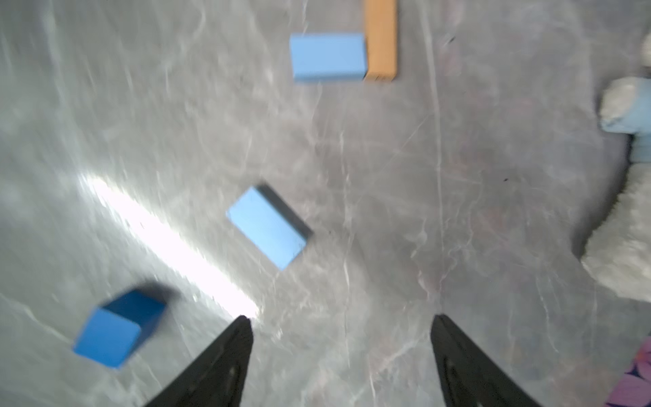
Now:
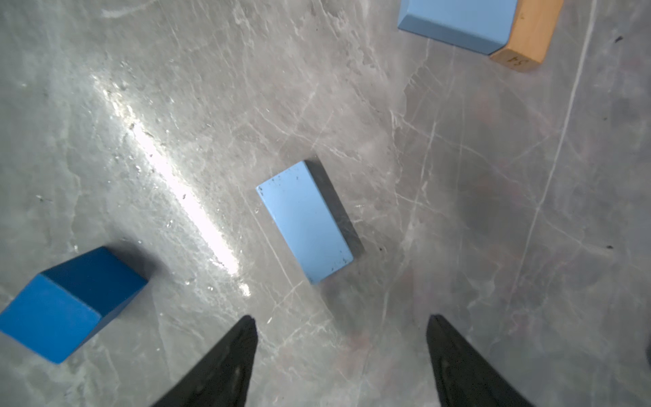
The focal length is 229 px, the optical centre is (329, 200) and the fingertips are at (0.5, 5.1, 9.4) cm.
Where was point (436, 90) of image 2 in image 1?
[335, 112]
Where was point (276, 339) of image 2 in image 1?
[271, 323]
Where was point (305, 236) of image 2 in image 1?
[269, 238]
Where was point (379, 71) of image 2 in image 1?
[291, 113]
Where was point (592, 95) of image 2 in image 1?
[448, 80]
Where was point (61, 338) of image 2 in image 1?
[115, 349]
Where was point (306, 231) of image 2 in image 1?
[267, 233]
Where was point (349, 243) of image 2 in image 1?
[304, 234]
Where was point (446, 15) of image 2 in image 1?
[319, 68]
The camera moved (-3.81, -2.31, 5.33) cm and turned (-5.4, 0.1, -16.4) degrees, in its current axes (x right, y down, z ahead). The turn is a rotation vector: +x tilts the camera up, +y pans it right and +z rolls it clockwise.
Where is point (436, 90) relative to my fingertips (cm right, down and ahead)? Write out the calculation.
In image 1: (335, 112)
Lens distortion: small
With the camera's turn undone = (335, 112) rotated by (5.4, -0.1, 16.4) degrees = (364, 92)
Parallax in x = 364 - 436 = -72 px
Pixels from centre = 364 - 329 = 35 px
Depth = (focal length × move right - pixels from centre × move ahead) / parallax = (229 × (-3.81) - 35 × 5.33) / (-72) = (-872.49 - 186.55) / (-72) = -1059.04 / (-72) = 14.7 cm
Right of the camera ≈ 6.9 cm
Down from the camera ≈ -6.6 cm
Offset = (right, down, depth) - fingertips = (6.9, -6.6, 14.7) - (0.5, 5.1, 9.4) = (6.4, -11.7, 5.3) cm
Between the fingers? no
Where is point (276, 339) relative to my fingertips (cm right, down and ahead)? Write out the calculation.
In image 1: (271, 323)
Lens distortion: small
With the camera's turn undone = (271, 323) rotated by (5.4, -0.1, 16.4) degrees = (245, 277)
Parallax in y = 277 - 339 = -62 px
Pixels from centre = 277 - 200 = 77 px
Depth = (focal length × move down - pixels from centre × move ahead) / parallax = (229 × (-2.31) - 77 × 5.33) / (-62) = (-528.99 - 410.41) / (-62) = -939.4 / (-62) = 15.2 cm
Right of the camera ≈ -3.5 cm
Down from the camera ≈ 8.7 cm
Offset = (right, down, depth) - fingertips = (-3.5, 8.7, 15.2) - (0.5, 5.1, 9.4) = (-4.0, 3.6, 5.8) cm
Between the fingers? no
